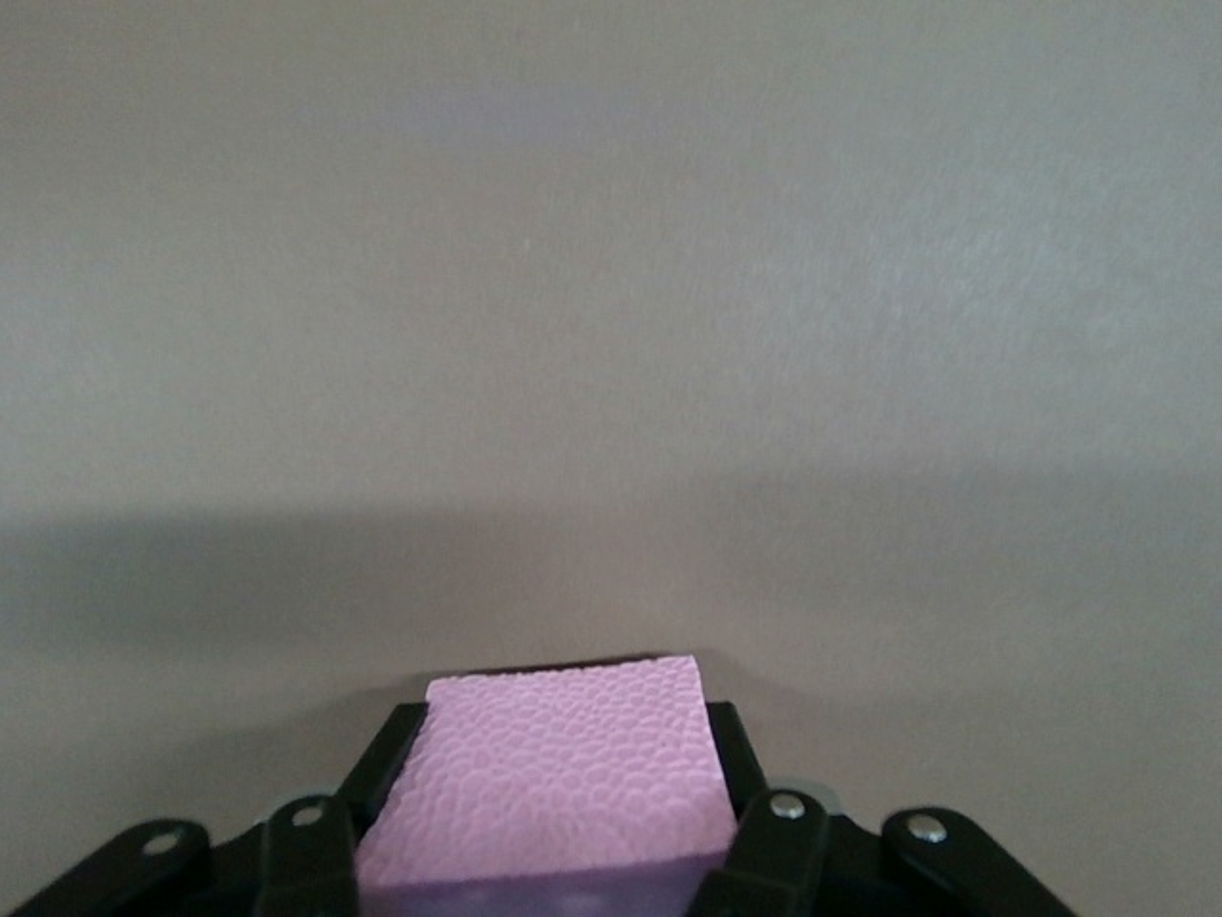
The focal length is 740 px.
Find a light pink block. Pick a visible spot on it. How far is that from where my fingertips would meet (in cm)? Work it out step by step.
Where the fingertips would meet: at (566, 730), depth ≈ 16.4 cm
Light pink block: at (575, 768), depth ≈ 12.8 cm
Ahead = object depth - fingertip depth = 12.8 - 16.4 = -3.6 cm
Right of the fingertips ≈ 0.4 cm
Down from the fingertips ≈ -0.6 cm
Distance = sqrt(ahead^2 + right^2 + down^2) = sqrt((-3.6)^2 + 0.4^2 + (-0.6)^2) = 3.7 cm
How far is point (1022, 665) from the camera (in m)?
0.176
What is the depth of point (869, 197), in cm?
17.1
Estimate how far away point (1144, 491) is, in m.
0.174
